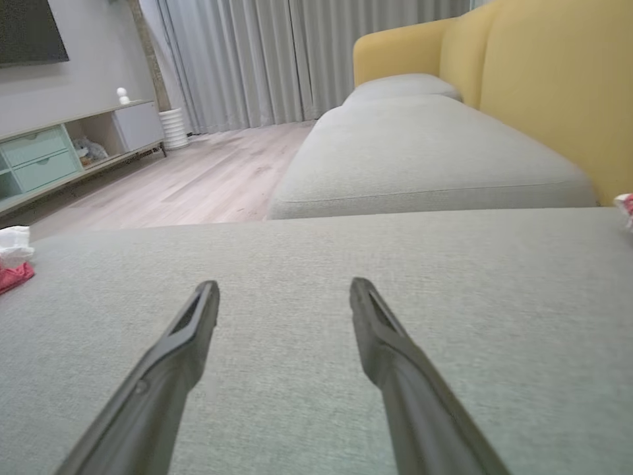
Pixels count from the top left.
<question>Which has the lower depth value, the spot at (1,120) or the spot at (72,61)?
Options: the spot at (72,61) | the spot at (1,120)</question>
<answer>the spot at (1,120)</answer>
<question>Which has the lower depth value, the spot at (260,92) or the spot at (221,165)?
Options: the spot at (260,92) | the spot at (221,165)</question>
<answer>the spot at (221,165)</answer>
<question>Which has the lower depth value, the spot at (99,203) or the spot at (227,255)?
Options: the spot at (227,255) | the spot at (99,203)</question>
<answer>the spot at (227,255)</answer>
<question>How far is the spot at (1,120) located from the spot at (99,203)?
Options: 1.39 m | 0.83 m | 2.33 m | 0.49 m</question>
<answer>0.83 m</answer>
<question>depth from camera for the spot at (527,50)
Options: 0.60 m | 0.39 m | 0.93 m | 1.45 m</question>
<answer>0.93 m</answer>
